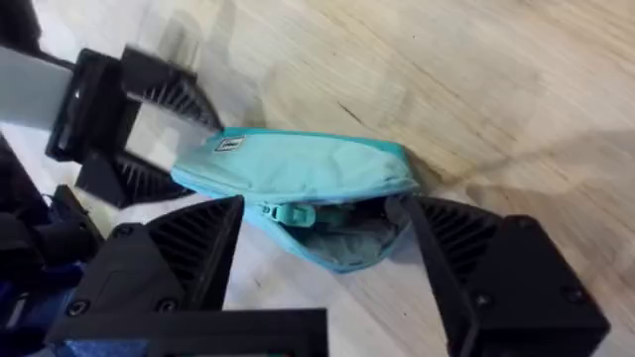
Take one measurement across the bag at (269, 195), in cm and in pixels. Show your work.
True size ≈ 18.7 cm
Opposite edges: (184, 186), (401, 211)
Apparent size = √((401 - 184)² + (211 - 186)²) = 218 px
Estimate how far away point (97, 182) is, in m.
0.320
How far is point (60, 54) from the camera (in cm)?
58.6
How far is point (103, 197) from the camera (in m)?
0.320
